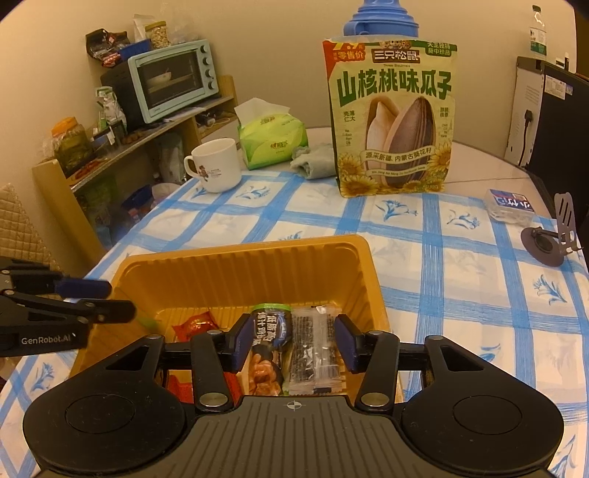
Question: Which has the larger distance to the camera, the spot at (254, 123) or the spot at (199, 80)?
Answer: spot at (199, 80)

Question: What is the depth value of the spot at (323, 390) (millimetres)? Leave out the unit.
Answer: 198

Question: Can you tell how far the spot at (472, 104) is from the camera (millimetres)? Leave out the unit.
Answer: 752

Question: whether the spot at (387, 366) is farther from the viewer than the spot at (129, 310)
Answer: No.

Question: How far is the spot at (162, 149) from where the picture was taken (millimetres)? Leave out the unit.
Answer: 1095

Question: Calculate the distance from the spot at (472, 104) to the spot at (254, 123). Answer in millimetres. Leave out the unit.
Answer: 830

